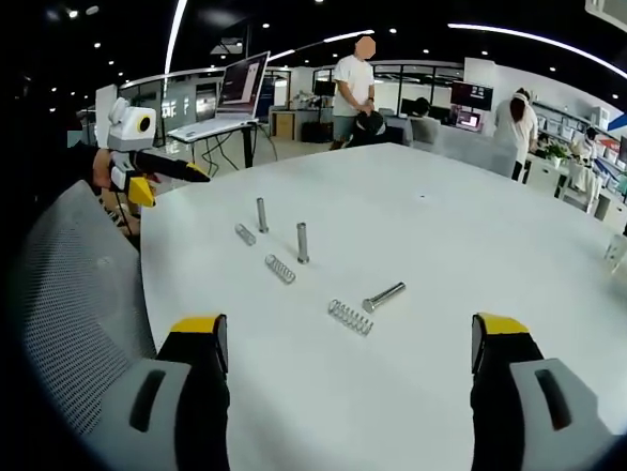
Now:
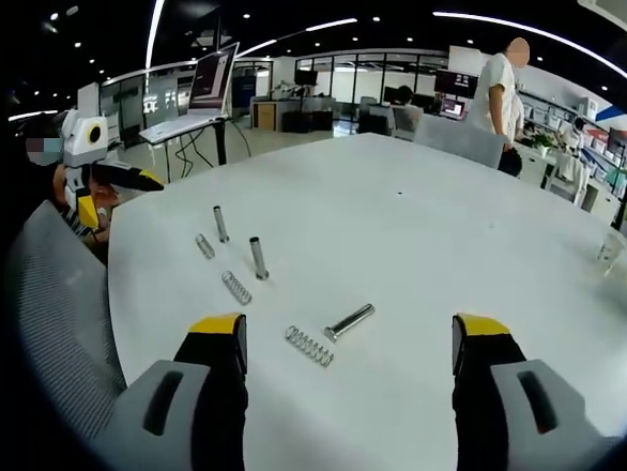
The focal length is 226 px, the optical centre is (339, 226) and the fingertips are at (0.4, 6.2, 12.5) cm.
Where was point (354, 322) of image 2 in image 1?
[389, 294]
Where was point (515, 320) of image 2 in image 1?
[531, 316]
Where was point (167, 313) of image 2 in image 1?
[209, 293]
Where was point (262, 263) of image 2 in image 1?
[305, 248]
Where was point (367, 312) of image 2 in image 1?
[400, 287]
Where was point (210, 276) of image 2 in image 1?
[252, 260]
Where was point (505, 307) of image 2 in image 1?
[520, 299]
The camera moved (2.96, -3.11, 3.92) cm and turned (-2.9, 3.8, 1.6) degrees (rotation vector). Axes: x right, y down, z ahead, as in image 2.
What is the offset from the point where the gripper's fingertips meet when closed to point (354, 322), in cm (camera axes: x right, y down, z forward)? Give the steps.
Same point in image 1: (389, 294)
Lens distortion: small
Without the rotation = (389, 294) rotated by (2.9, -3.8, -1.6) degrees = (375, 280)
Shift in y = 280 − 322 = -42 px
Pixels from centre = 280 − 226 = 54 px
Depth = (focal length × move down − pixels from centre × move ahead) ÷ shift = (226 × (-3.11) − 54 × 3.92) ÷ (-42) = (-702.86 − 211.68) ÷ (-42) = -914.54 ÷ (-42) = 21.8 cm
Right of the camera ≈ 1.6 cm
Down from the camera ≈ 9.9 cm
Offset = (right, down, depth) − fingertips = (1.6, 9.9, 21.8) − (0.4, 6.2, 12.5) = (1.2, 3.7, 9.3) cm
Between the fingers? no
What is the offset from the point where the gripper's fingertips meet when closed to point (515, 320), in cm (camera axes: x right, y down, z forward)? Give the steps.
Same point in image 1: (531, 316)
Lens distortion: too large to triangulate
Depth by eye ≈ 21.9 cm
Right of the camera ≈ 24.1 cm
Down from the camera ≈ 12.9 cm
Offset = (right, down, depth) − fingertips = (24.1, 12.9, 21.9) − (0.4, 6.2, 12.5) = (23.7, 6.7, 9.4) cm
Between the fingers? no
